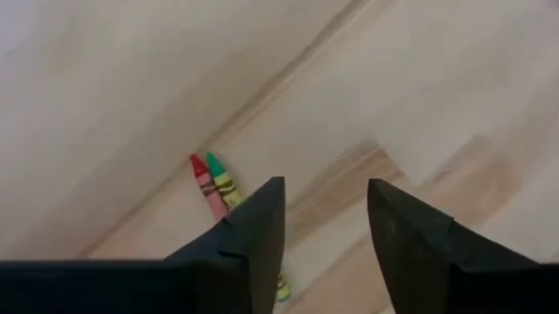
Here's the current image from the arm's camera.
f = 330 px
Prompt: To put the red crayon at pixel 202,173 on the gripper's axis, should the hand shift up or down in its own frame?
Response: down

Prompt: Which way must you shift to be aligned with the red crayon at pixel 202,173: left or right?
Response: left

